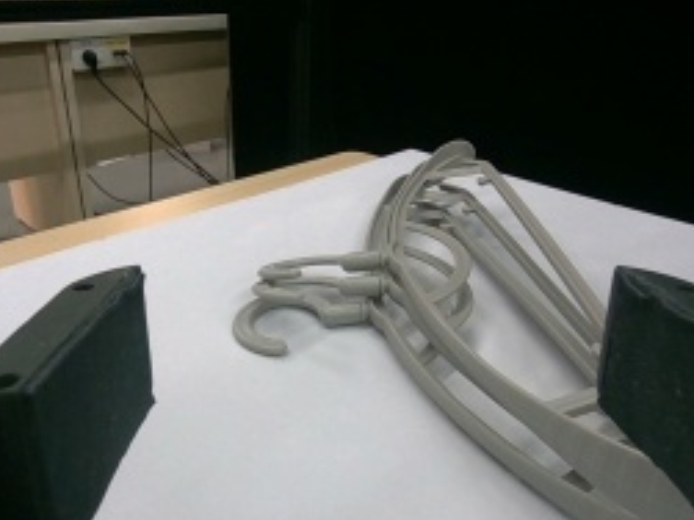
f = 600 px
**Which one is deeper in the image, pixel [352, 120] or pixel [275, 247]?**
Pixel [352, 120].

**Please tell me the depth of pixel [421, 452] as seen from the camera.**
0.285 meters.

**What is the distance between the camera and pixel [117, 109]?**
1.773 meters.

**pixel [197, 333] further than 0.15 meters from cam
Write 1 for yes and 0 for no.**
1

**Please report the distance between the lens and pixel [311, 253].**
0.477 meters.

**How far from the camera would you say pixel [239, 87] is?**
1.566 meters.

